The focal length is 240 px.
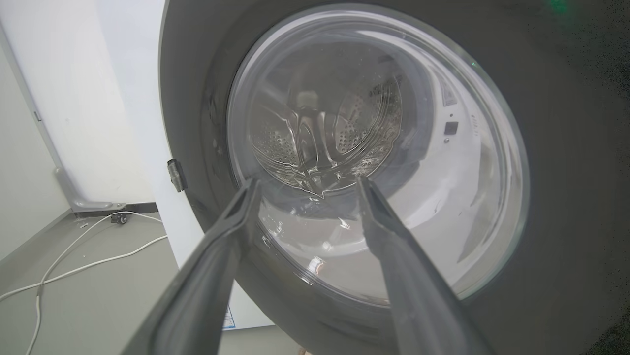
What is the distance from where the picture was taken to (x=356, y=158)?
1.535 ft

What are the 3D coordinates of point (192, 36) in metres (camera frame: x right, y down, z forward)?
(-0.143, -0.159, 0.285)

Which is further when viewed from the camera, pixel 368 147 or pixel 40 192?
pixel 40 192

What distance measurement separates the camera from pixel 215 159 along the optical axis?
0.365 metres

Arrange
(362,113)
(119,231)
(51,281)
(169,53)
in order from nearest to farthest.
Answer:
(169,53) → (362,113) → (51,281) → (119,231)

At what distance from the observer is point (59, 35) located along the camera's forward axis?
2.470 ft

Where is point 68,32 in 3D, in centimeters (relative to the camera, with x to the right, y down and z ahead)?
(-80.1, -45.3, 75.3)

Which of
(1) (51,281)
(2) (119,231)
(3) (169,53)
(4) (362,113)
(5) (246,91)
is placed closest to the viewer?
(3) (169,53)

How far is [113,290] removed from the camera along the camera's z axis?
0.722m

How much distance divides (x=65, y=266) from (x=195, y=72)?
987mm

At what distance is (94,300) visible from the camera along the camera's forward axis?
692 millimetres

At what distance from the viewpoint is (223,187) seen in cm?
38.2

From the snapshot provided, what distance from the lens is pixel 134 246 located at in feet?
2.927

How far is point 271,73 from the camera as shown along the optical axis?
0.356 m

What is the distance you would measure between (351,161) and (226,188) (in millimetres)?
233

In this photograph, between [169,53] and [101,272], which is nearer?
[169,53]

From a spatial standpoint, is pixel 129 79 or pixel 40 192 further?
pixel 40 192

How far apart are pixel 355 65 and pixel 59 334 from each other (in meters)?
0.971

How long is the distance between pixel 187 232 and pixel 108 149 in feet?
2.611

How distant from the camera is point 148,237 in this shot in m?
0.935

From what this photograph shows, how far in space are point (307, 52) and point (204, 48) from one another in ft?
0.446

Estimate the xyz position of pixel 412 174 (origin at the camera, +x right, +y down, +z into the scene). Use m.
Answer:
(0.187, 0.007, 0.452)

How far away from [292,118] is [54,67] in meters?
0.978
